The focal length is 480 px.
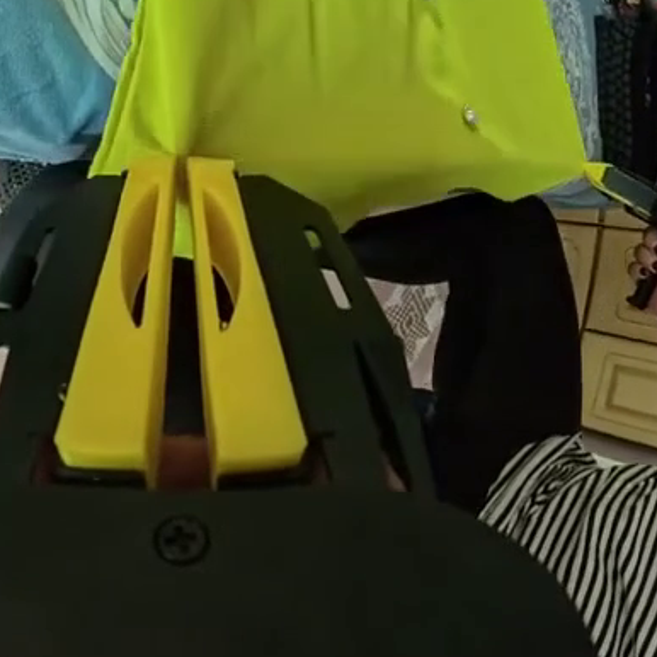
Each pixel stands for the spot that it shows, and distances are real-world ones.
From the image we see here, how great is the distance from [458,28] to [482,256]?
339 mm

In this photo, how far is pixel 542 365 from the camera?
0.65m

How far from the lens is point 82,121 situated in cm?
24.0

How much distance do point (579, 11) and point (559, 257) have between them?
0.66 metres

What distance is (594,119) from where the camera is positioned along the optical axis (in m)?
1.04

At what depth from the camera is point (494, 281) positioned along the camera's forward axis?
69.6 centimetres

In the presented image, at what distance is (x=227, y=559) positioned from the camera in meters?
0.06

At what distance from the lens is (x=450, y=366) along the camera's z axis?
683 millimetres

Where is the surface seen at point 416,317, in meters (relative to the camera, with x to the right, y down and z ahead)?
(0.312, -0.031, 1.751)

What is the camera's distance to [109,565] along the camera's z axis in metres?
0.05

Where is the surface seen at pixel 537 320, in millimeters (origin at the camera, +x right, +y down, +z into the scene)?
(295, 3, 672)

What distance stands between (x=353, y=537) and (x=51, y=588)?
0.04 m

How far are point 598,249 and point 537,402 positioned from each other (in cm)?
162.1

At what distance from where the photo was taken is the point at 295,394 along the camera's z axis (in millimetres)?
78

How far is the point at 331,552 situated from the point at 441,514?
0.02 metres

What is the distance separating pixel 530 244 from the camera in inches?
27.91

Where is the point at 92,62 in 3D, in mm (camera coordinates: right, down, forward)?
(-130, -148, 216)

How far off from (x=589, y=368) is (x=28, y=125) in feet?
7.70
